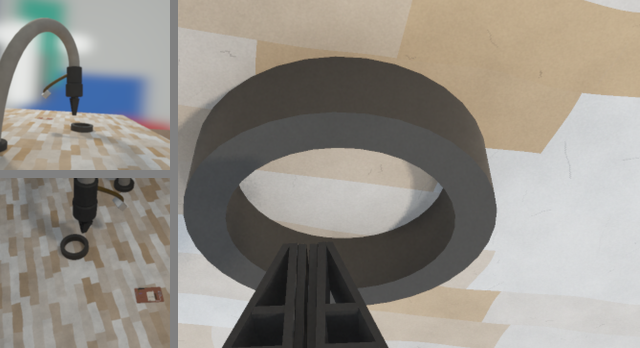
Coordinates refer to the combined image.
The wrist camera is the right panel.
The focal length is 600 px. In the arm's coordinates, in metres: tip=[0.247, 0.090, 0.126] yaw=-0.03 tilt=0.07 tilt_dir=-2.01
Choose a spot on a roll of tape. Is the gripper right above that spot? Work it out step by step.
Roll of tape: at (351, 120)
Going straight down, the gripper lands at: (317, 140)
Offset right in the image ≈ 0.010 m
Offset up in the image ≈ 0.007 m
Image right, in the arm's axes = (cos(yaw), sin(yaw)) = (cos(-0.03), sin(-0.03)) = (1.000, -0.030)
Image up, in the arm's axes = (-sin(yaw), cos(yaw)) = (0.030, 1.000)
Move = offset right × image right + offset up × image up = 0.010 × (1.000, -0.030) + 0.007 × (0.030, 1.000) = (0.010, 0.007) m
New position = tip + move = (0.247, 0.090) + (0.010, 0.007) = (0.257, 0.097) m
Length of the move = √(0.010² + 0.007²) = 0.012 m
Lined up (within 0.02 m)? 0.012 < 0.02, so yes
